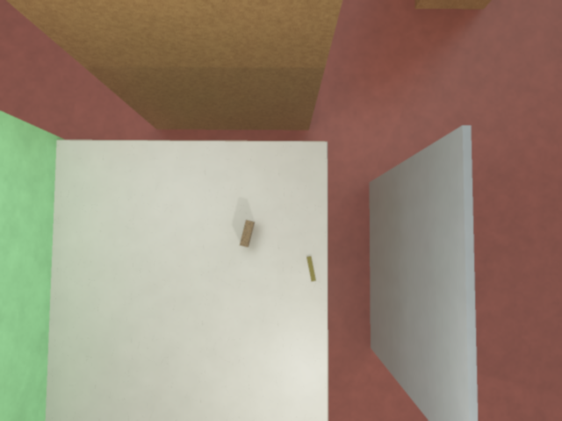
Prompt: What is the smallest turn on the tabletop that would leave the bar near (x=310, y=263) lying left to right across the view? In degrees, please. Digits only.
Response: 79

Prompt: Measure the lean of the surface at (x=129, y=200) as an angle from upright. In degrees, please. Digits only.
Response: 90

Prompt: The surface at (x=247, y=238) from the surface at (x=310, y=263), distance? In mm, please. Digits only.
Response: 179

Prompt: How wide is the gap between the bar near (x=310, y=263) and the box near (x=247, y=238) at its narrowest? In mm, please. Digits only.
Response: 152

